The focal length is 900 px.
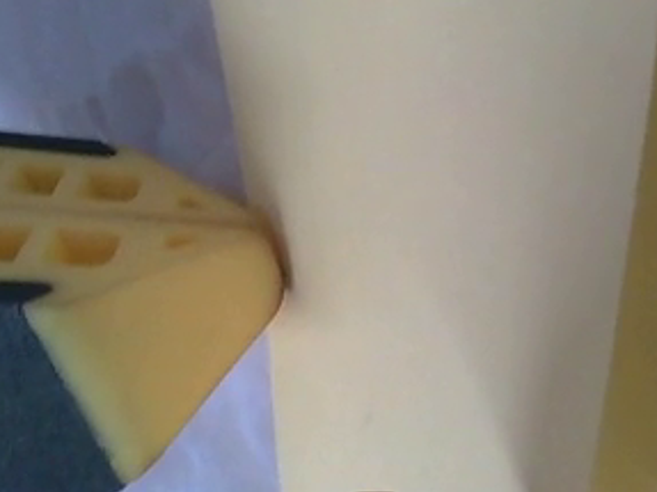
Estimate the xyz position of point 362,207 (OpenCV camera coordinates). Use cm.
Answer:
(0.5, -0.6, 13.5)

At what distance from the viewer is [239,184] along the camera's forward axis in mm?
165

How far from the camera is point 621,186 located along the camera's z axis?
94 millimetres

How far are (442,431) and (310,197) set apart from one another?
4.2cm

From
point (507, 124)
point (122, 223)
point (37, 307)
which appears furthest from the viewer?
point (122, 223)

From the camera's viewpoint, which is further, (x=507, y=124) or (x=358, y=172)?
(x=358, y=172)

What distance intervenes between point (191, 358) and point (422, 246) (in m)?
0.043

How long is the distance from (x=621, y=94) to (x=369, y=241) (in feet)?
0.176

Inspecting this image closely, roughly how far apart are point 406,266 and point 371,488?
4.5cm

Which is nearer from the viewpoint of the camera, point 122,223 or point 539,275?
point 539,275

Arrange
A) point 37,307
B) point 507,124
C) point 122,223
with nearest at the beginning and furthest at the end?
point 507,124 → point 37,307 → point 122,223

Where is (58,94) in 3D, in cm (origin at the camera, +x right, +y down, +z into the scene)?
(-6.4, -3.6, 22.7)

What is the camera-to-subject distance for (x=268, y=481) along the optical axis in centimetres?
18.9

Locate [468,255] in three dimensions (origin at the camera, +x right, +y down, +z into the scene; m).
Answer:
(0.018, 0.001, 0.118)

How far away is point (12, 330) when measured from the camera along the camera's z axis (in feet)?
0.425

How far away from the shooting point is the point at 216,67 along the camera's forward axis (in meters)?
0.160

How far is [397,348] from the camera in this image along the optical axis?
137mm

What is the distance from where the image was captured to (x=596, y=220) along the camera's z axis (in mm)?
98

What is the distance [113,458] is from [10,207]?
4.2 centimetres

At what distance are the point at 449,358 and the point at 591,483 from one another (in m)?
0.027

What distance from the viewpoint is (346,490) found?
16.2 centimetres

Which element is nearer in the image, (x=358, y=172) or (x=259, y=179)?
(x=358, y=172)

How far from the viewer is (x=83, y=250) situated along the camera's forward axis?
0.482 ft
